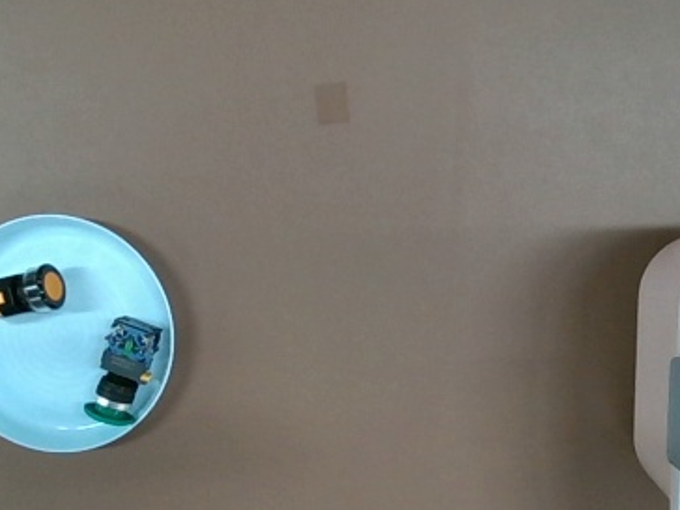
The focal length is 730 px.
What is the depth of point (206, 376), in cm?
57.0
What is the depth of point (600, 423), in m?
0.559
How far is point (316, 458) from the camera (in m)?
0.574
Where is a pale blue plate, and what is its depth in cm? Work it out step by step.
Location: (25, 372)
Opposite edges: (55, 215), (55, 451)
Apparent span = 451 - 215 = 236 px
Actual span ≈ 18.4 cm
Distance from the camera = focal length * actual span / apparent span = 730 * 18.4 / 236 = 56.9 cm
